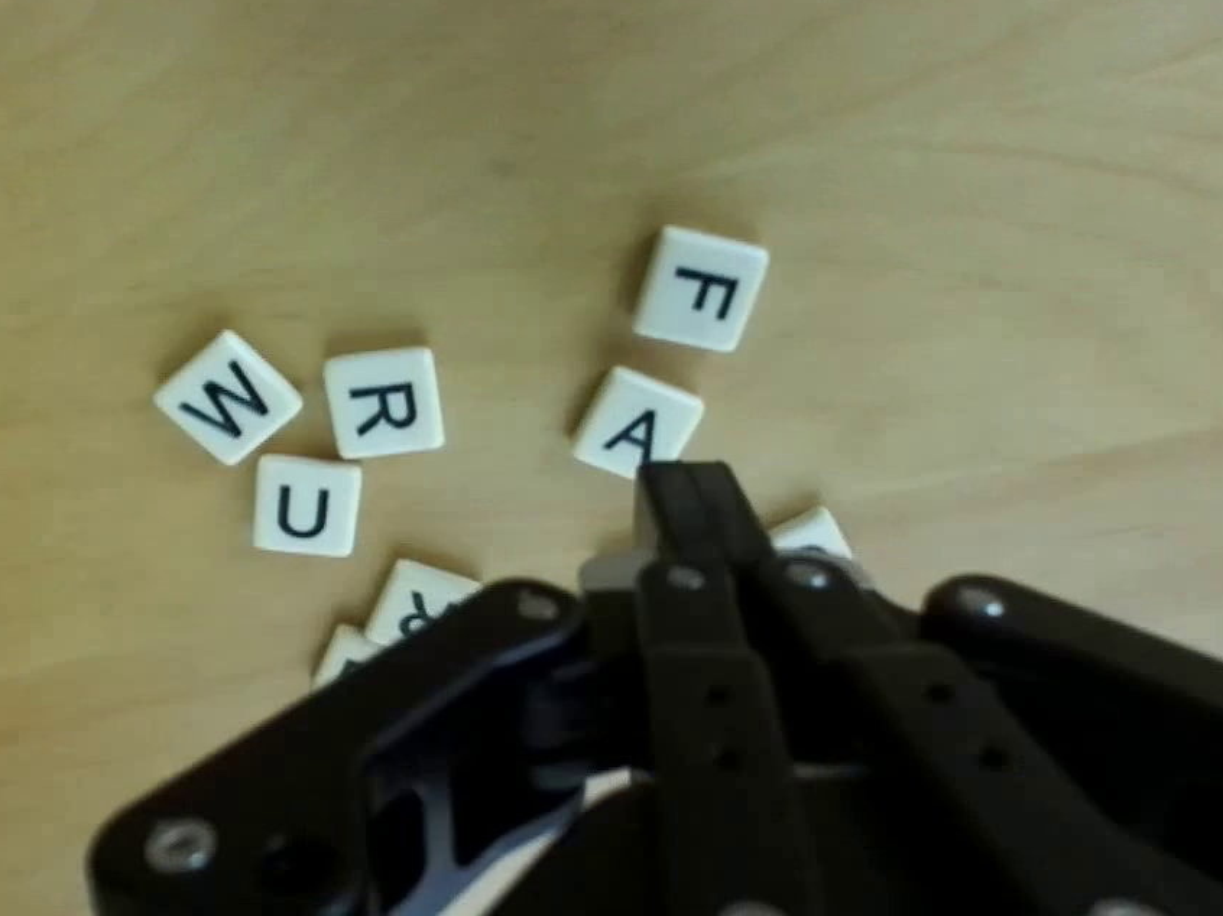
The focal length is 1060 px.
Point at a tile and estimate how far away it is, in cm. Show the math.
Position in the image: (632, 419)
Edge pixels: (588, 408), (684, 448)
Span in the image = sqrt((684 - 588)**2 + (448 - 408)**2) = 104 px
Actual span ~ 1.9 cm
Distance = focal length * actual span / span in the image = 1060 * 1.9 / 104 = 19.4 cm
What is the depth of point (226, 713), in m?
0.219
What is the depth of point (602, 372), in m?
0.188
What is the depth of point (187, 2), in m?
0.155
